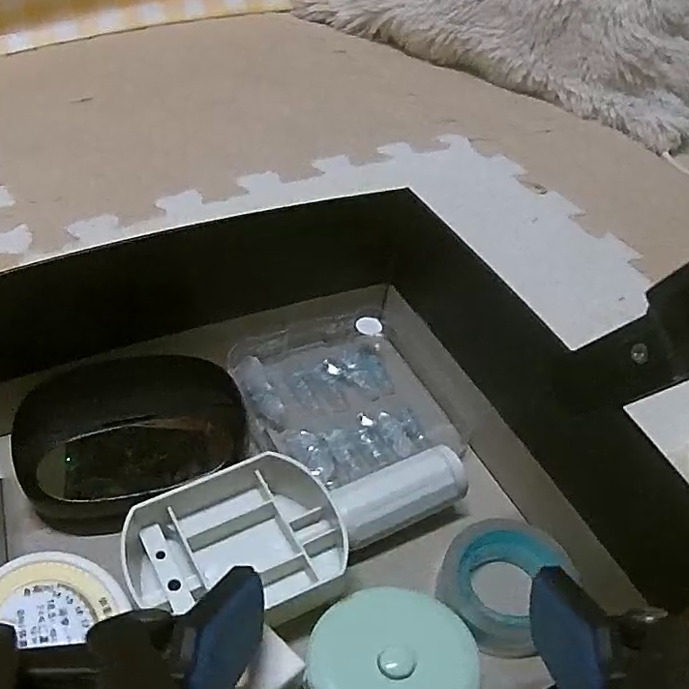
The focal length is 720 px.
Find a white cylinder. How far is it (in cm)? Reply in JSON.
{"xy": [400, 484], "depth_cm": 22.2}
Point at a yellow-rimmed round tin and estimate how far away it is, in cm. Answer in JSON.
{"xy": [46, 595], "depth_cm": 17.7}
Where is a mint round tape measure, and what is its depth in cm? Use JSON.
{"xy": [392, 673], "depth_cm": 18.7}
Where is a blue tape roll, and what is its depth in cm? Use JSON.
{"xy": [496, 581], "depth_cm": 22.8}
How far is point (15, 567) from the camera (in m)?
0.181
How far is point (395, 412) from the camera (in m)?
0.264
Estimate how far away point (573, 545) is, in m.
0.226
